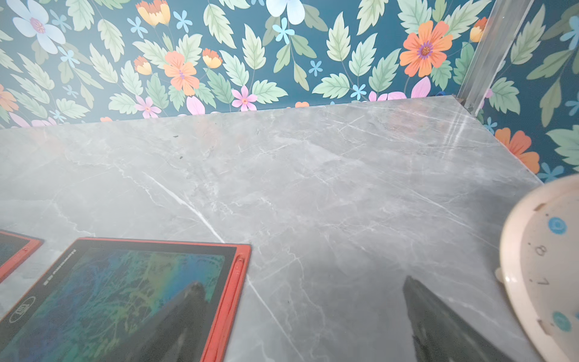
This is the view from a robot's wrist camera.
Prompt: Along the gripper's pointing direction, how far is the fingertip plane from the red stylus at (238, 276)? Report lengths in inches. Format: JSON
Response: {"estimate_in": 3}

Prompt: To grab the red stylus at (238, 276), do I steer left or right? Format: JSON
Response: {"estimate": "left"}

